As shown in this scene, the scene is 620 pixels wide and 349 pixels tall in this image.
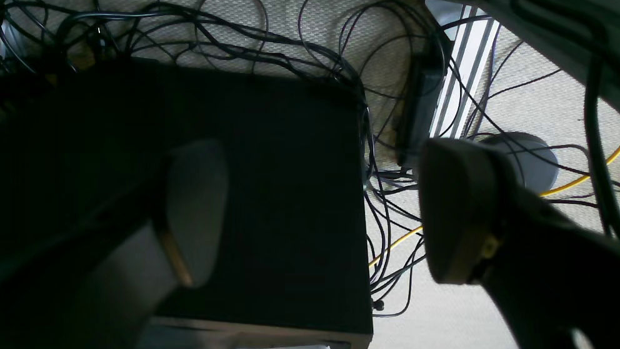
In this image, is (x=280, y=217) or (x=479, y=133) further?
(x=479, y=133)

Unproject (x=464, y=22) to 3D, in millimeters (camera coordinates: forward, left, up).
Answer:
(519, -242, 238)

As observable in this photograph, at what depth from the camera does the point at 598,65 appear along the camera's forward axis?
0.709ft

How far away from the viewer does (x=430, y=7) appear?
0.519 metres

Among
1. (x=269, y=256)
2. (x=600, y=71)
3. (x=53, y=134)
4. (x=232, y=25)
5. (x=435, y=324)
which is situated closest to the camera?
(x=600, y=71)

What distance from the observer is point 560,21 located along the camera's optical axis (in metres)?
0.261

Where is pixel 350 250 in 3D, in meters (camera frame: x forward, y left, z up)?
(0.313, -0.038, -0.071)

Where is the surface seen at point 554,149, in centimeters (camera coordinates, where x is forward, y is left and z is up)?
(66.7, -50.5, 5.2)

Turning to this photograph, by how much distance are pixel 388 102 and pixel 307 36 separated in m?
0.190

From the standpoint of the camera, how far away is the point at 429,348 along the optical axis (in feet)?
3.702

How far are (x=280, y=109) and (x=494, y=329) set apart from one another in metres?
1.003

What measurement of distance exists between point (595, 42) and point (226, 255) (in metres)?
0.323

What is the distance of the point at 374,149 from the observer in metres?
0.690

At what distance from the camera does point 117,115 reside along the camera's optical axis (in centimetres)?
48.8

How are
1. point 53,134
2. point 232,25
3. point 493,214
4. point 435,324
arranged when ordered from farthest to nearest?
point 435,324
point 232,25
point 53,134
point 493,214

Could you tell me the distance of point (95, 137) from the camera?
0.438 meters

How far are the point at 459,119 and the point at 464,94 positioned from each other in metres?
0.048

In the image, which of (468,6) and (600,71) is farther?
(468,6)

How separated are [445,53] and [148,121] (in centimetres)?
46.2

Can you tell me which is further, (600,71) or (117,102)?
(117,102)

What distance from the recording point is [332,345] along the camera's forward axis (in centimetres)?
26.1

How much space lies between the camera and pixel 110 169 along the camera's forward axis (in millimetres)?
391

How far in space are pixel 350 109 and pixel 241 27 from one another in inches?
9.74
